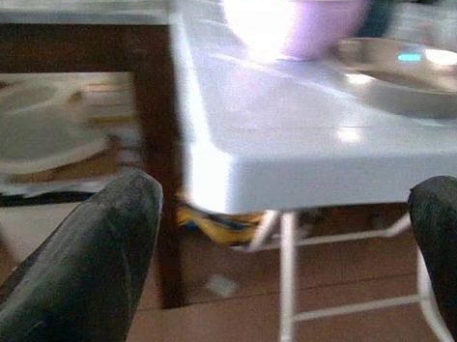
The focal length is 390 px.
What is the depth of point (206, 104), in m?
0.275
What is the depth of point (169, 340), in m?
0.898
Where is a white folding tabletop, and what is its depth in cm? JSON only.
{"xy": [265, 148], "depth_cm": 22.9}
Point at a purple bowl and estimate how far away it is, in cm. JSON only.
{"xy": [295, 14], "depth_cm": 34.1}
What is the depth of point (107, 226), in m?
0.073
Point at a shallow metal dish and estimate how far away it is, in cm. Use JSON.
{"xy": [418, 71], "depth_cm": 36.4}
